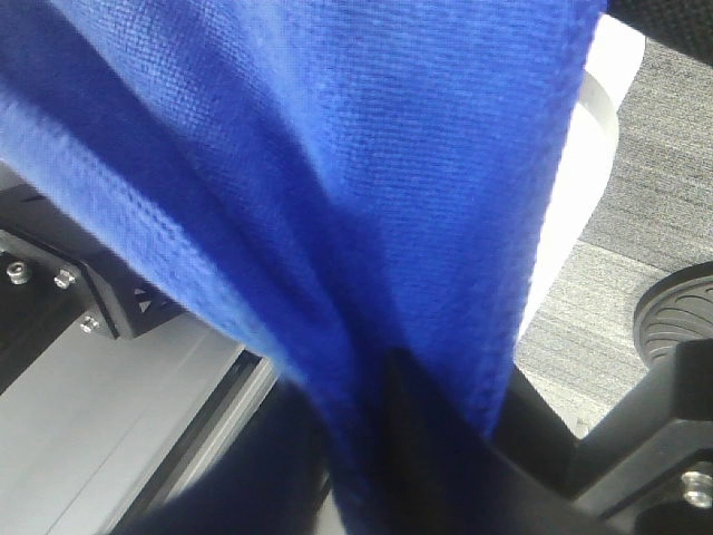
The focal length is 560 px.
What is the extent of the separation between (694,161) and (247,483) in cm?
98.0

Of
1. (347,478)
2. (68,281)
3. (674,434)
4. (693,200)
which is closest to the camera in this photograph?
(347,478)

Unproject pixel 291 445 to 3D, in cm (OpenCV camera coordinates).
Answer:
(-0.9, 2.8, 8.0)

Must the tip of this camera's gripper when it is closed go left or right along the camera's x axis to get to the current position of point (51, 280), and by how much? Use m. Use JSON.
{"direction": "left", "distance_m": 0.140}

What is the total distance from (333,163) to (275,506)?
0.061 meters

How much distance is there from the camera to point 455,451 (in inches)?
3.11

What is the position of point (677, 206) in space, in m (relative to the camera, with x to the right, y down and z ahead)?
(0.539, -0.070, 0.944)

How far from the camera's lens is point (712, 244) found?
0.965m

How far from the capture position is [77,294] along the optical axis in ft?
0.859

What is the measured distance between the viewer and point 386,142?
101 millimetres

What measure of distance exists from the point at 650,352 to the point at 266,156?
1.237 meters

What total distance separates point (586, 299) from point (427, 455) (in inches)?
47.34

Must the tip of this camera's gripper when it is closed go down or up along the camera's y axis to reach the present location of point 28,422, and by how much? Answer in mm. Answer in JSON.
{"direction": "down", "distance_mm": 54}

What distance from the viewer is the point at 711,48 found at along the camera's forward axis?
0.110 m

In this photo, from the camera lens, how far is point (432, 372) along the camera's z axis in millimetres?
108

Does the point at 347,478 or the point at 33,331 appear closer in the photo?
the point at 347,478

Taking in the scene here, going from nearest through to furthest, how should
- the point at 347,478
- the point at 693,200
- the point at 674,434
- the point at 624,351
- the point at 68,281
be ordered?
the point at 347,478
the point at 674,434
the point at 68,281
the point at 693,200
the point at 624,351

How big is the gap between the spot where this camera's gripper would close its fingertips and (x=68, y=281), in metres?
0.187

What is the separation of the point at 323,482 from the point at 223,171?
0.061 m

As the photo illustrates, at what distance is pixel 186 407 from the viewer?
336 millimetres

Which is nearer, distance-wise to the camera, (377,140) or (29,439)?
(377,140)

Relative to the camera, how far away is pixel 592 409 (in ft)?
4.720

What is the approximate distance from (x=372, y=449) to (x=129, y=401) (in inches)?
10.09

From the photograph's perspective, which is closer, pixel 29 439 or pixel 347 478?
pixel 347 478

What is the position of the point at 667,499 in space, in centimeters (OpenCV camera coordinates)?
(8.3, 6.7, 15.1)

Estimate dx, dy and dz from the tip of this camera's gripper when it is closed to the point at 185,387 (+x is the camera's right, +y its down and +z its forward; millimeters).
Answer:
(-103, 52, 216)

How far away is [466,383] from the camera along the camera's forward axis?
10.7cm
